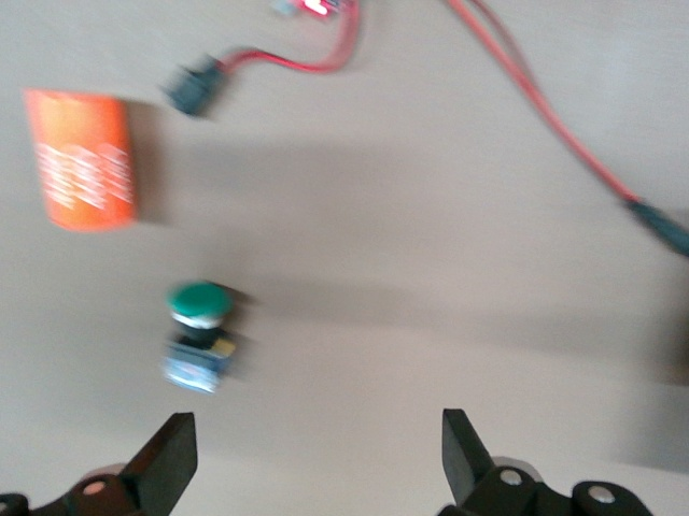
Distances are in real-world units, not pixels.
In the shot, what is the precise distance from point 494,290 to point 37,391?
415 mm

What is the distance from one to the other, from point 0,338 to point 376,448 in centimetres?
34.4

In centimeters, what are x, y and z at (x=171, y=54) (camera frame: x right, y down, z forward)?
(-10.9, -12.9, 25.5)

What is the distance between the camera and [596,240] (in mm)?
249

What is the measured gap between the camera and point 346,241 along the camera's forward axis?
27.8 centimetres

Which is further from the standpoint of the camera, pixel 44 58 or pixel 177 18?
pixel 44 58

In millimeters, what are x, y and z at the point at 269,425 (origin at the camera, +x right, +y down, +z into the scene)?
(-66, 136, 349)

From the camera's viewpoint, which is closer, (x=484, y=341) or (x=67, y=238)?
(x=484, y=341)

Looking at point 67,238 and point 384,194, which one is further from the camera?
point 67,238

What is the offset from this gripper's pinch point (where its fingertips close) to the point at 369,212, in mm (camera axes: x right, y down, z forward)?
(24, -95, 104)

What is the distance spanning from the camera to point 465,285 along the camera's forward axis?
274 mm

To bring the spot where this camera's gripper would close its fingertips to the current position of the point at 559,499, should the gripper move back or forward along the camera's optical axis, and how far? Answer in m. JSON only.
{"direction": "back", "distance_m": 0.061}

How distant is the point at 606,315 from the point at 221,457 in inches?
13.03

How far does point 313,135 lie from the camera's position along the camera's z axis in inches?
10.15

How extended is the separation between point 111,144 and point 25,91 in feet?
0.29

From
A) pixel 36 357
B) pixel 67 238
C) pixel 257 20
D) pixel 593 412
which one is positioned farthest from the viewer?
pixel 36 357

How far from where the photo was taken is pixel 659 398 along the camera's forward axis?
0.910 feet

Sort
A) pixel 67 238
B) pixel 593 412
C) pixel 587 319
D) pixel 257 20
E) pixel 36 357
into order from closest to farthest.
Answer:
pixel 257 20, pixel 587 319, pixel 593 412, pixel 67 238, pixel 36 357

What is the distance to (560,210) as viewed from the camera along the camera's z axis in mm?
247

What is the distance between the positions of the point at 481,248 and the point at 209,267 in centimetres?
19.1

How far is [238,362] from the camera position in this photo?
33.2cm

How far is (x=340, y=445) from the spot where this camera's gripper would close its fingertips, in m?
0.20

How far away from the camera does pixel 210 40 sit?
248 millimetres

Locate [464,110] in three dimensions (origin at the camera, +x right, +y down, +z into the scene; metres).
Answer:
(0.067, -0.087, 0.237)

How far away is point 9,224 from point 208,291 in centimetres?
17.5

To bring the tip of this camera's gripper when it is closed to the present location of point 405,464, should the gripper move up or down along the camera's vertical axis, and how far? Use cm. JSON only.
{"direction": "down", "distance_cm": 10.2}

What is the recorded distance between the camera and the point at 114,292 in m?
0.33
